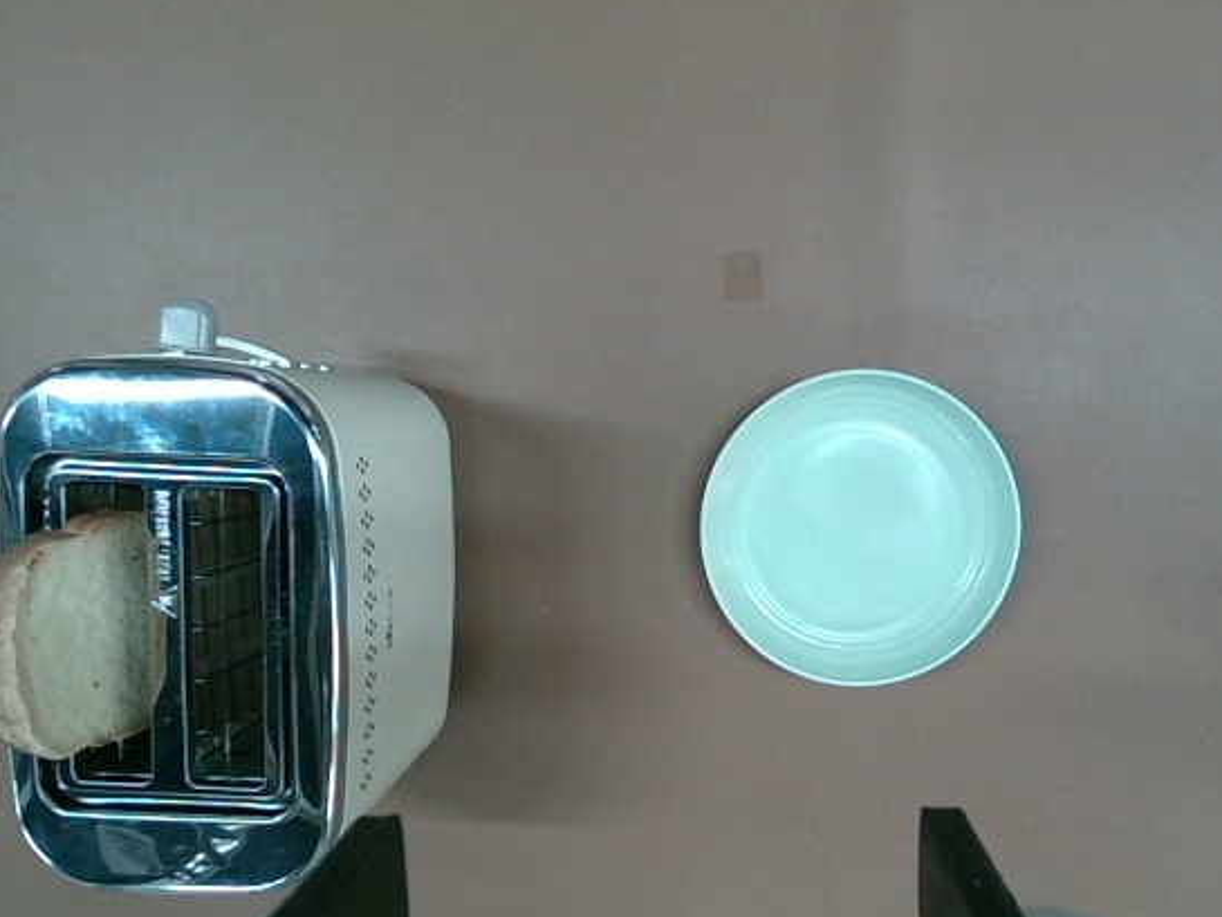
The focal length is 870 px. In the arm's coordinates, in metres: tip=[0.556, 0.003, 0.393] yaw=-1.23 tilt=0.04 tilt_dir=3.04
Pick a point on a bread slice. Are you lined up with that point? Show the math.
Bread slice: pixel (79, 626)
Spot straight below the gripper: (716, 528)
Offset right in the picture: about -0.270 m
Offset up in the picture: about -0.013 m
Picture right, in the arm's axes = (cos(yaw), sin(yaw)) = (cos(-1.23), sin(-1.23)) = (0.334, -0.942)
Picture up, in the arm's axes = (-sin(yaw), cos(yaw)) = (0.942, 0.334)
Move = offset right * picture right + offset up * picture up = -0.270 * (0.334, -0.942) + (-0.013) * (0.942, 0.334) = (-0.102, 0.250) m
Target = tip + move = (0.556, 0.003) + (-0.102, 0.250) = (0.454, 0.253) m
Distance to move = sqrt((-0.102)^2 + 0.250^2) = 0.270 m
Lined up (within 0.02 m)? 0.270 >= 0.02, so no
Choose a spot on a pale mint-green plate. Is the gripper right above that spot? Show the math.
Pale mint-green plate: pixel (862, 494)
Spot straight below the gripper: (716, 528)
Offset right in the picture: about 0.092 m
Offset up in the picture: about 0.018 m
Picture right, in the arm's axes = (cos(yaw), sin(yaw)) = (cos(-1.23), sin(-1.23)) = (0.334, -0.942)
Picture up, in the arm's axes = (-sin(yaw), cos(yaw)) = (0.942, 0.334)
Move = offset right * picture right + offset up * picture up = 0.092 * (0.334, -0.942) + 0.018 * (0.942, 0.334) = (0.048, -0.081) m
Target = tip + move = (0.556, 0.003) + (0.048, -0.081) = (0.604, -0.078) m
Distance to move = sqrt(0.048^2 + (-0.081)^2) = 0.094 m
Lined up (within 0.02 m)? 0.094 >= 0.02, so no
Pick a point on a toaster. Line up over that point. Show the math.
Toaster: pixel (290, 483)
Spot straight below the gripper: (716, 528)
Offset right in the picture: about -0.182 m
Offset up in the picture: about 0.046 m
Picture right, in the arm's axes = (cos(yaw), sin(yaw)) = (cos(-1.23), sin(-1.23)) = (0.334, -0.942)
Picture up, in the arm's axes = (-sin(yaw), cos(yaw)) = (0.942, 0.334)
Move = offset right * picture right + offset up * picture up = -0.182 * (0.334, -0.942) + 0.046 * (0.942, 0.334) = (-0.017, 0.187) m
Target = tip + move = (0.556, 0.003) + (-0.017, 0.187) = (0.539, 0.190) m
Distance to move = sqrt((-0.017)^2 + 0.187^2) = 0.188 m
Lined up before the move (within 0.02 m)? 0.188 >= 0.02, so no
